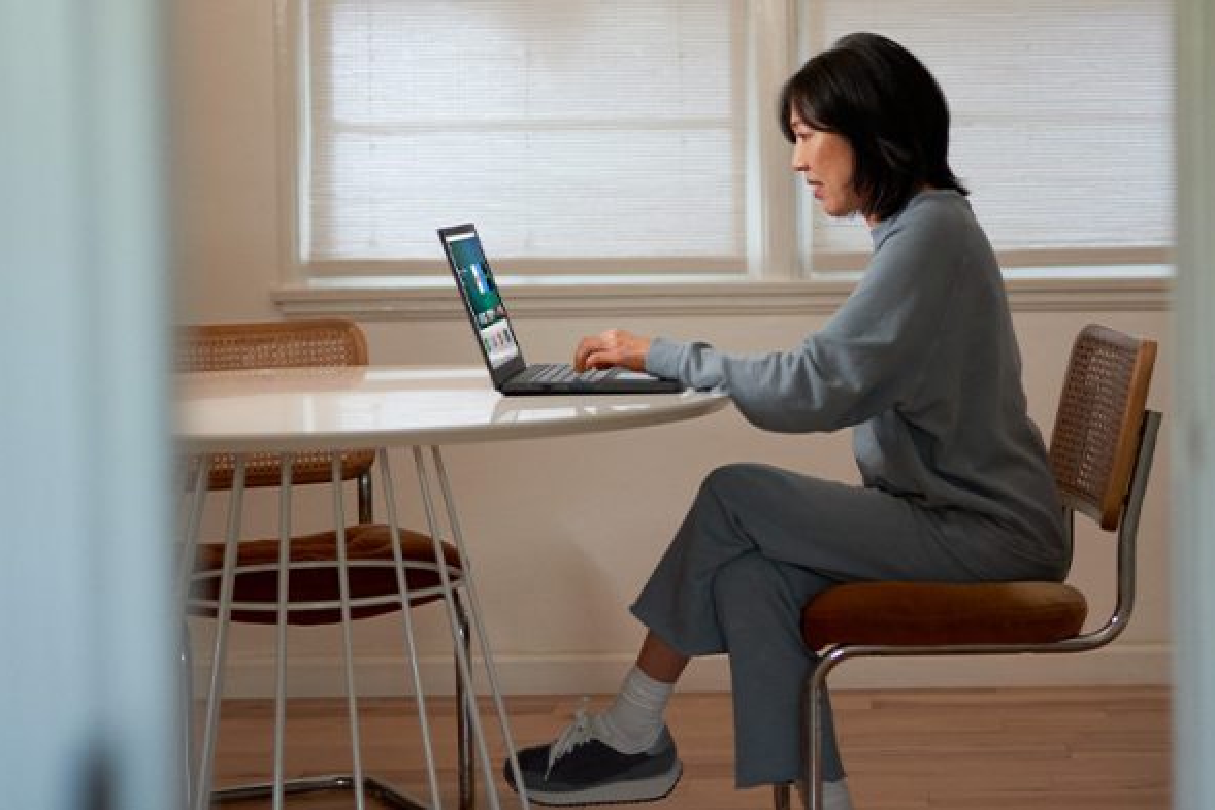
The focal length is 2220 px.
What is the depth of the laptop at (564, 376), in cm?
297.7
